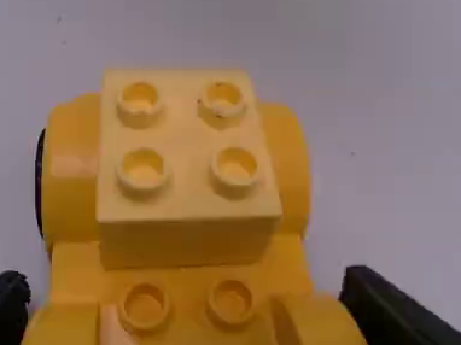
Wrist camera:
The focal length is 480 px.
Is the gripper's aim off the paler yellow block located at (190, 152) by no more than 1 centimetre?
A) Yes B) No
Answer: B)
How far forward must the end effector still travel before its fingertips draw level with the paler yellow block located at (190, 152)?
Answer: 0.7 centimetres.
